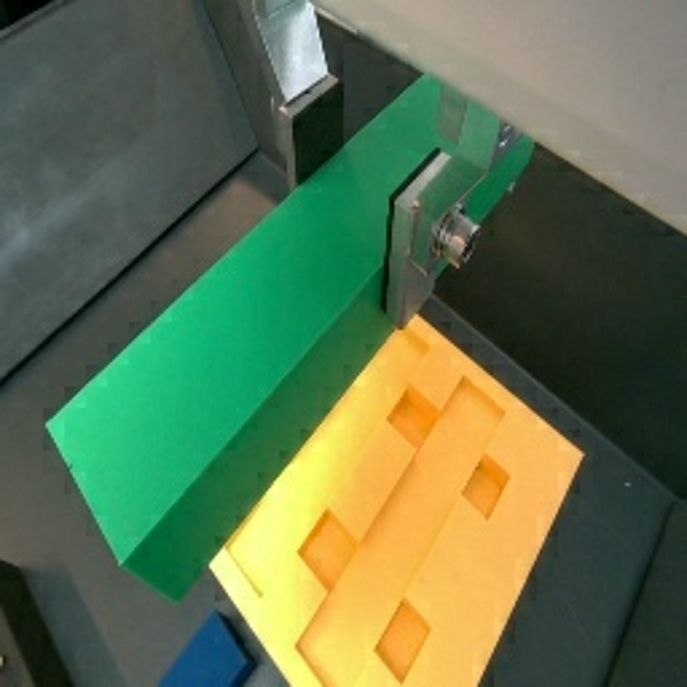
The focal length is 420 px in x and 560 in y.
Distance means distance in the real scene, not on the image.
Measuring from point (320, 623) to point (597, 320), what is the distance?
268mm

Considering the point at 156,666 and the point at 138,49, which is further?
the point at 138,49

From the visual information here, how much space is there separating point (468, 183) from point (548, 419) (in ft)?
1.086

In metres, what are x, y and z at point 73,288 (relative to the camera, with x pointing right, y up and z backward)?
(-0.288, 0.045, -0.456)

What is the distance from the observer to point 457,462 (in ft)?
1.082

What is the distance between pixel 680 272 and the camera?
264 mm

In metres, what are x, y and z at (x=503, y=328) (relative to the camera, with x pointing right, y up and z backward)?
(0.160, 0.010, -0.401)

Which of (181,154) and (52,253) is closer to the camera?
(52,253)

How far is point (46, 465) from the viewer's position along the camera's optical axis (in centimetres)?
39.1

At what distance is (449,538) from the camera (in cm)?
29.6

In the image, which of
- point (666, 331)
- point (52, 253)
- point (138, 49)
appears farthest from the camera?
point (138, 49)

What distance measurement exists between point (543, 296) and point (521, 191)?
74 millimetres

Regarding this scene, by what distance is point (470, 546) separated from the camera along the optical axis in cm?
29.3

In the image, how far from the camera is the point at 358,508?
0.309m

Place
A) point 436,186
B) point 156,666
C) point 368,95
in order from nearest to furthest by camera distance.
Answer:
point 436,186
point 156,666
point 368,95

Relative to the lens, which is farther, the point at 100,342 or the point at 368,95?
the point at 100,342

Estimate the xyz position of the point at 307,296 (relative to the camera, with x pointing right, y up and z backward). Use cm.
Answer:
(-0.8, 1.0, -11.8)

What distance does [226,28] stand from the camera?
0.495 m

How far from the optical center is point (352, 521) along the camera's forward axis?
305 millimetres

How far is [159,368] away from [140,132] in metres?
0.463

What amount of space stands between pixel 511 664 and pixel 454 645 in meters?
0.075

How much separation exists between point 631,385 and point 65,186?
0.564 m

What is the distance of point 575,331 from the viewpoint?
0.341m
